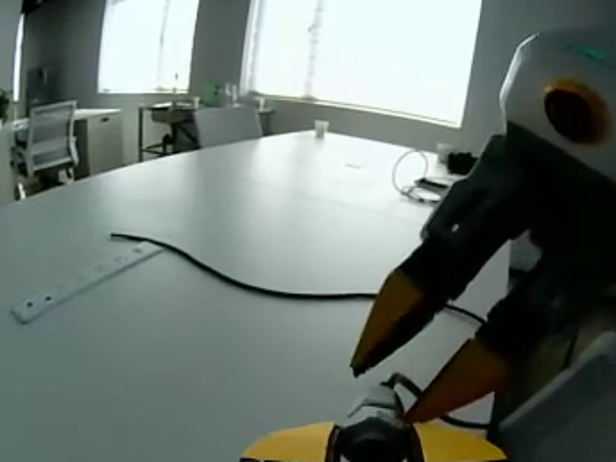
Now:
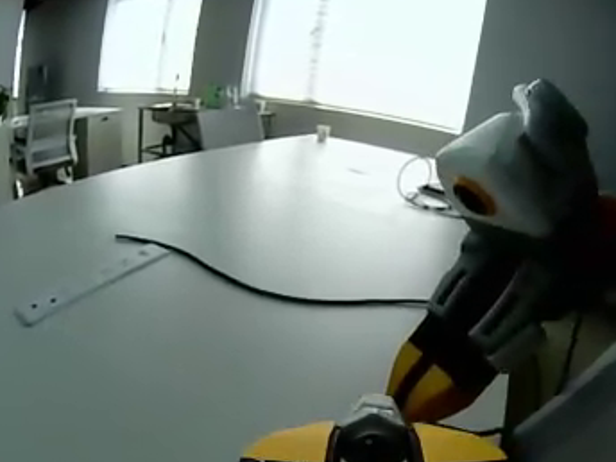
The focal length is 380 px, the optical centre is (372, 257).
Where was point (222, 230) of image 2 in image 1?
[219, 226]
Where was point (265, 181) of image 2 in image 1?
[263, 178]
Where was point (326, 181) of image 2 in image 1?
[324, 177]
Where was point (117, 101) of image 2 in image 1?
[117, 101]
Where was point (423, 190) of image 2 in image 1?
[419, 183]
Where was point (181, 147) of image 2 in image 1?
[181, 146]
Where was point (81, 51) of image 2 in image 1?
[80, 52]
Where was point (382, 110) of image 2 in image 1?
[381, 104]
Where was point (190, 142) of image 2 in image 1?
[190, 140]
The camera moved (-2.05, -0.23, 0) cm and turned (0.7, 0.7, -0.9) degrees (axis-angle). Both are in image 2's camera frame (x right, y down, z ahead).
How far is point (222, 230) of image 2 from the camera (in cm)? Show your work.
Match in image 1: (219, 226)
Lens distortion: too large to triangulate
Depth: about 72.1 cm
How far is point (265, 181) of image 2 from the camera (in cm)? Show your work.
Match in image 1: (263, 178)
Lens distortion: small
With the camera's turn undone = (263, 178) rotated by (-0.7, -0.7, 0.9) degrees = (259, 181)
Parallax in x = 259 - 265 = -6 px, too small to triangulate
Depth: about 108.6 cm
